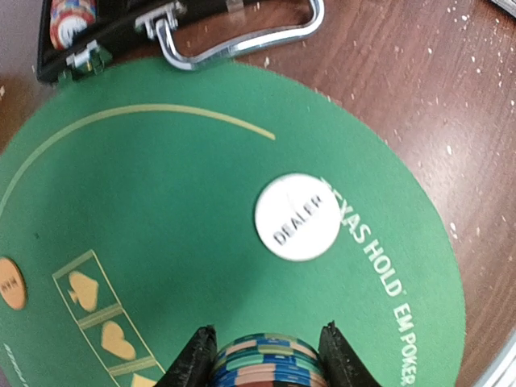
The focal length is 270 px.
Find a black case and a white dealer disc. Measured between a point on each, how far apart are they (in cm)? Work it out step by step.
Black case: pixel (114, 31), depth ≈ 12.9 cm
White dealer disc: pixel (298, 211), depth ≈ 15.1 cm
Offset across the image ≈ 16.0 cm
Depth offset = 15.1 − 12.9 = 2.2 cm
Straight-line distance = √(offset across the image² + depth offset²) = √(16.0² + 2.2²) = 16.2 cm
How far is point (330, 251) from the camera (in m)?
0.152
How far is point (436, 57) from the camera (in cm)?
14.7
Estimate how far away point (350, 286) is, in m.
0.152
